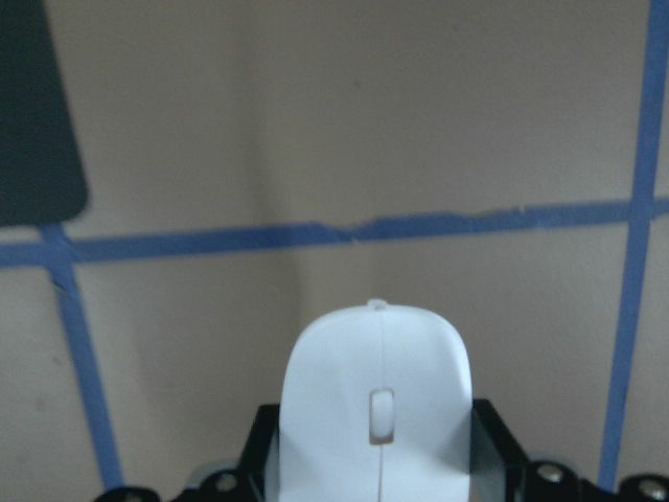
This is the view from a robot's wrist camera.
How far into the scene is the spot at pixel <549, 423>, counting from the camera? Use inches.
approx. 9.1 in
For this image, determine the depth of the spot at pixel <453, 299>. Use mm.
approx. 207 mm
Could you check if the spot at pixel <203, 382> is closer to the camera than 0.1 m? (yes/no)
no
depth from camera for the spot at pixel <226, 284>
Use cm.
approx. 19.6 cm
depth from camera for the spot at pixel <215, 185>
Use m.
approx. 0.185 m
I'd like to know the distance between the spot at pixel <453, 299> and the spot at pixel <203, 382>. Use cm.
approx. 11.3 cm
